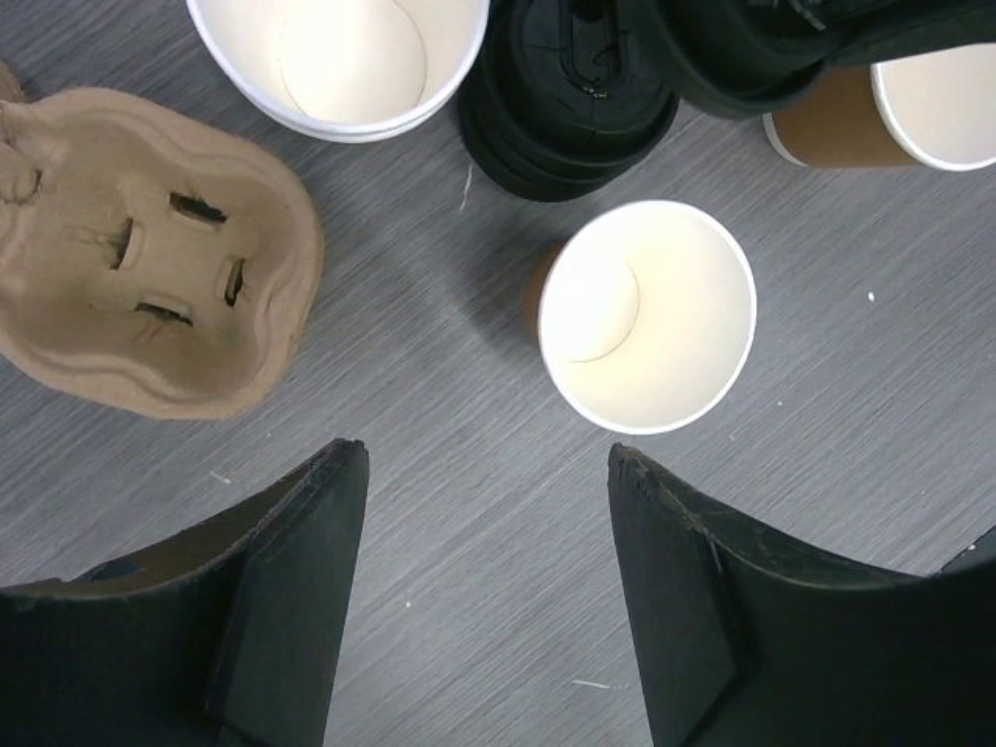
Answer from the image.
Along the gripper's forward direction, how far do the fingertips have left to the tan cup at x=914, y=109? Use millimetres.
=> About 154 millimetres.
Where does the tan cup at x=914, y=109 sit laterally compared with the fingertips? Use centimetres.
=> Right 17 centimetres.
